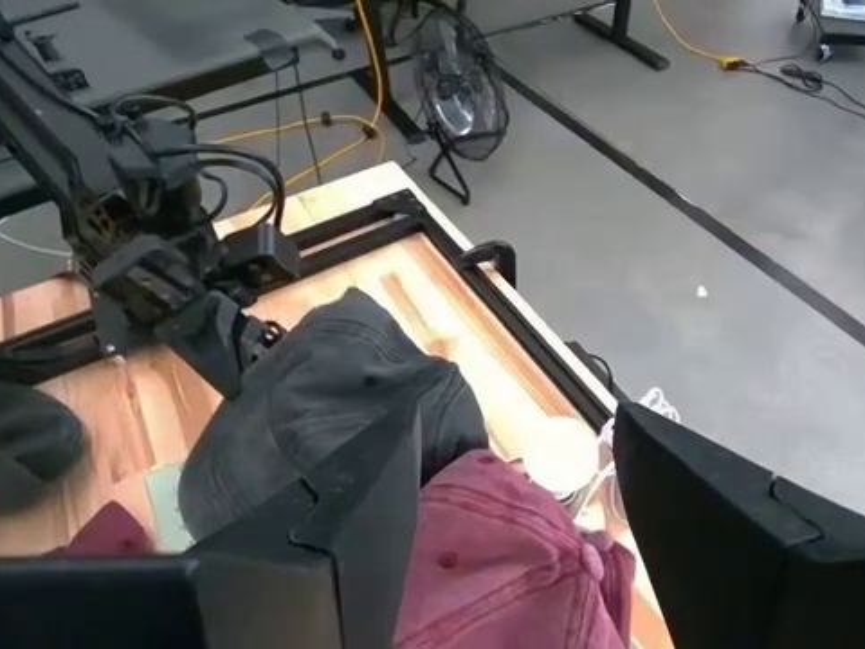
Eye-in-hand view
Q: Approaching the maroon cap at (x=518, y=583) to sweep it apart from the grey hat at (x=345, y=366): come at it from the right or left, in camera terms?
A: left
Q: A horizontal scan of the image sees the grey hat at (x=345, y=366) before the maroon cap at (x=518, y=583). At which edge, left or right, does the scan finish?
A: right
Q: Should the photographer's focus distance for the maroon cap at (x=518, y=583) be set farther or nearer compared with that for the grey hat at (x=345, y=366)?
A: nearer
